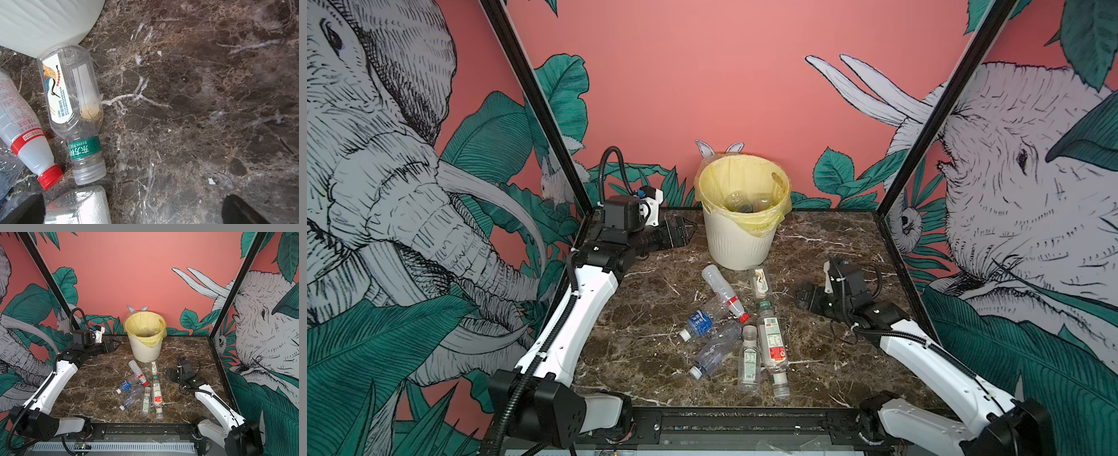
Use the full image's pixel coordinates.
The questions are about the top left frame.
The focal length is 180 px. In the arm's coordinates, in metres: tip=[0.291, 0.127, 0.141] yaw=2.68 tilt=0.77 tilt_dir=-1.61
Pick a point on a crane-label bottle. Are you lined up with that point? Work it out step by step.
Crane-label bottle: pixel (71, 102)
Spot straight below the gripper: (173, 171)
Error right in the picture ≈ -0.104 m
Error up in the picture ≈ 0.074 m
Picture right, in the arm's axes = (cos(yaw), sin(yaw)) = (cos(2.68), sin(2.68)) = (-0.895, 0.445)
Picture up, in the arm's axes = (-sin(yaw), cos(yaw)) = (-0.445, -0.895)
Move = error right * picture right + error up * picture up = -0.104 * (-0.895, 0.445) + 0.074 * (-0.445, -0.895) = (0.060, -0.113) m
Goal = tip + move = (0.291, 0.127) + (0.060, -0.113) = (0.351, 0.014) m
Distance to move = sqrt(0.060^2 + (-0.113)^2) = 0.128 m
Lined up (within 0.02 m)? 0.128 >= 0.02, so no
